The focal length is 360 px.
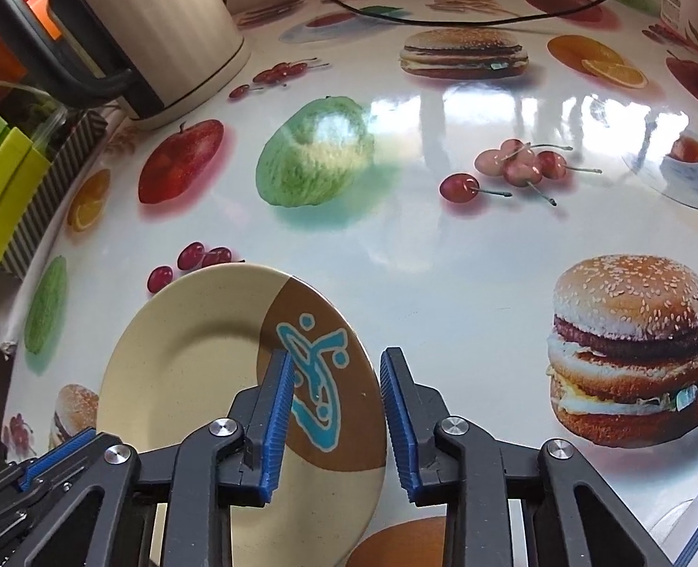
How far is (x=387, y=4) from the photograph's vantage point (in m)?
0.265

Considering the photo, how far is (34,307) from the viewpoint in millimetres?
231

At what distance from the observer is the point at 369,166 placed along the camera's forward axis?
181mm

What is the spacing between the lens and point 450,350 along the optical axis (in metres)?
0.134

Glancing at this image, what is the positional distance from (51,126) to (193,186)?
0.302m

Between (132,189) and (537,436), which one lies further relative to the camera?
(132,189)

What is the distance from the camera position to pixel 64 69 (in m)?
0.150

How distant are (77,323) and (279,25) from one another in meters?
0.350

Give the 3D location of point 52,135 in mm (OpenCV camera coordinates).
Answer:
(-370, -181, 298)

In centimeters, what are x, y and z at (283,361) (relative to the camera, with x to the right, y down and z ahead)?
(-2.0, 2.4, 10.8)

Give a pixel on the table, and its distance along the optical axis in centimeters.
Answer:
[450,244], 15.1 centimeters

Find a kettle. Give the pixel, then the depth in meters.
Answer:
[149, 13], 0.182 meters

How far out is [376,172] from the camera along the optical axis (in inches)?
7.01

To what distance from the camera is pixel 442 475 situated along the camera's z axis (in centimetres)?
6.7

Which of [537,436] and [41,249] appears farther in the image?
[41,249]

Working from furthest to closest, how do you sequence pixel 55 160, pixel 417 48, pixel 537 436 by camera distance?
pixel 55 160 > pixel 417 48 > pixel 537 436

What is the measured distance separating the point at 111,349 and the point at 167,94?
0.703 ft

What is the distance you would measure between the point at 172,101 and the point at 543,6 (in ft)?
1.158

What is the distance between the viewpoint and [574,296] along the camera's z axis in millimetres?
126
